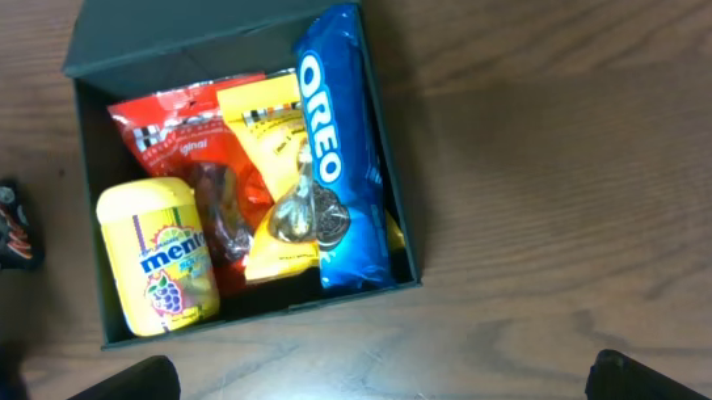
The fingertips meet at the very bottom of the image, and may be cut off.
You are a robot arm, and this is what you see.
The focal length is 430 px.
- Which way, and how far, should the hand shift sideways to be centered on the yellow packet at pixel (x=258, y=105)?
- 9 centimeters left.
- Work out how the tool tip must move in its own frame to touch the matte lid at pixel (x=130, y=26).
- 17 centimeters left; 8 centimeters up; 24 centimeters forward.
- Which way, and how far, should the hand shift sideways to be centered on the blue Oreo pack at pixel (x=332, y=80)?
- 3 centimeters left.
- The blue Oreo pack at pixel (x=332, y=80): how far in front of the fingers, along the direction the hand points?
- About 20 centimeters.
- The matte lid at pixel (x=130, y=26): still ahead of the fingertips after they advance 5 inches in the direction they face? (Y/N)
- Y.
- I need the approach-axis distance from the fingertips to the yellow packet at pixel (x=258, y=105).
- About 24 centimeters.
